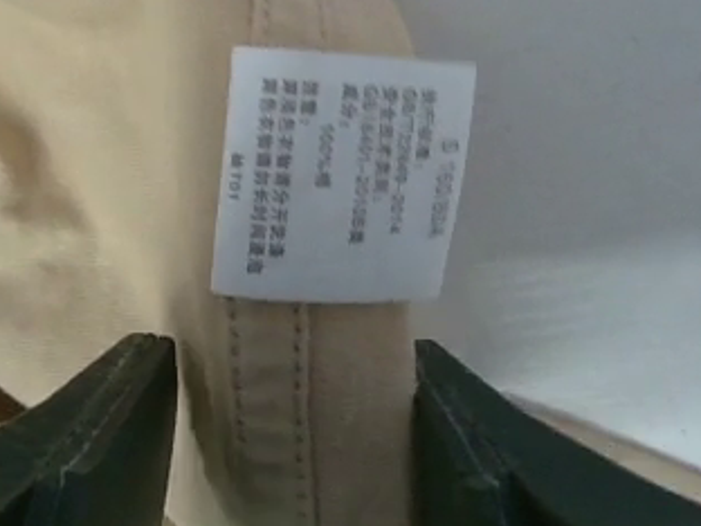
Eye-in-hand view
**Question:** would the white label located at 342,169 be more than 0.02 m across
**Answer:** Yes.

